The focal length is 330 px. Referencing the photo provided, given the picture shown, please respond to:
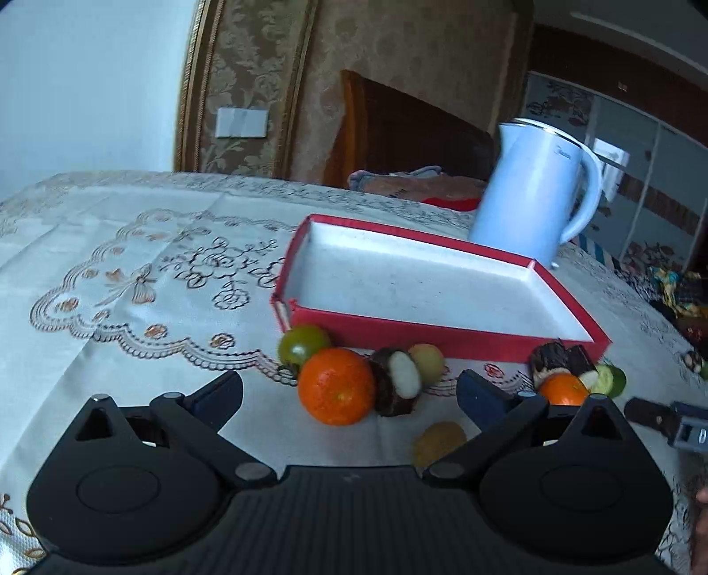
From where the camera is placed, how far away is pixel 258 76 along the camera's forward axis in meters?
0.833

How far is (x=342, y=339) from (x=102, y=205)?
1.464 feet

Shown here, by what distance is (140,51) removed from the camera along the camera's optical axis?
1.859 feet

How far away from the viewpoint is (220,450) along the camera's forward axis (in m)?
0.066

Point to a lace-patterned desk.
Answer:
[133, 274]

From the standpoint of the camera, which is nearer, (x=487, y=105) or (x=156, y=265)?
(x=156, y=265)

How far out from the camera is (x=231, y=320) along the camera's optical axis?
24.3 centimetres

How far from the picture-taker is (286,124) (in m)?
1.013

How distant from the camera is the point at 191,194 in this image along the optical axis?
0.477 metres

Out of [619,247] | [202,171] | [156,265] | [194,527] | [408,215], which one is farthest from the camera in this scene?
[619,247]

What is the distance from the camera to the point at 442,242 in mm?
406

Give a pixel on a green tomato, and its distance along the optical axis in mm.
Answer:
(304, 344), 199 mm

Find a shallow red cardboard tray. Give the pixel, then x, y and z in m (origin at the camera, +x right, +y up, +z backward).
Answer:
(443, 339), at (0.068, -0.033, -0.237)

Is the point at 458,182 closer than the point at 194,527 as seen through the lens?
No

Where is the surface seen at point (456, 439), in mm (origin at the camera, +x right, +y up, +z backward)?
(56, -77, -158)

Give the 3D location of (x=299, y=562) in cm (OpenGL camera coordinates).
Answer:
(-0.8, -4.0, -3.7)

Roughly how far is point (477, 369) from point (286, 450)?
164mm

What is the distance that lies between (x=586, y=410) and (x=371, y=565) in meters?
0.073

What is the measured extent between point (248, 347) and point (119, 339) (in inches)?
3.91

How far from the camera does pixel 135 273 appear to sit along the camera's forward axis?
0.871ft
